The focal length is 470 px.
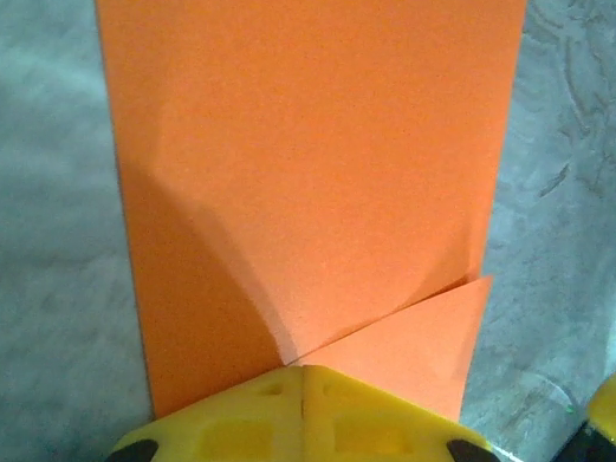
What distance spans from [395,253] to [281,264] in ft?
0.11

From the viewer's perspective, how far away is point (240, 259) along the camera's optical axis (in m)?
0.07

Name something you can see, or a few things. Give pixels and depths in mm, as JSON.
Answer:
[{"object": "paper", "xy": [311, 148], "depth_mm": 78}]

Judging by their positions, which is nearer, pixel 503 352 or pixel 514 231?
pixel 514 231

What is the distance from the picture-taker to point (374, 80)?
0.274 feet

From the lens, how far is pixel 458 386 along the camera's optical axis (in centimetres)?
15.3

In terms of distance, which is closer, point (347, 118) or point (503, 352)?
point (347, 118)

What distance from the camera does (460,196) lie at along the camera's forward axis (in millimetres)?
118

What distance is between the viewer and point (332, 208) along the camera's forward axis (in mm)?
86

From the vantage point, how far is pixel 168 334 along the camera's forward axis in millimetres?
69

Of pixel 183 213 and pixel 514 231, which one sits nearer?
pixel 183 213

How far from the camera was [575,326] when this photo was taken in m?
0.26

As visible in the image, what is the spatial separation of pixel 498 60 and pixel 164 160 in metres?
0.09

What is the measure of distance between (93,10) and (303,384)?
64 millimetres

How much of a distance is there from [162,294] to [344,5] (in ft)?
0.17

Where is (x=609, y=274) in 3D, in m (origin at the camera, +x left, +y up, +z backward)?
(-0.180, -0.026, -0.281)

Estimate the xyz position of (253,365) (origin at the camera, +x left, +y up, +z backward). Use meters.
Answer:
(0.010, -0.024, -0.083)

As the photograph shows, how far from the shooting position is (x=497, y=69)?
0.11 m
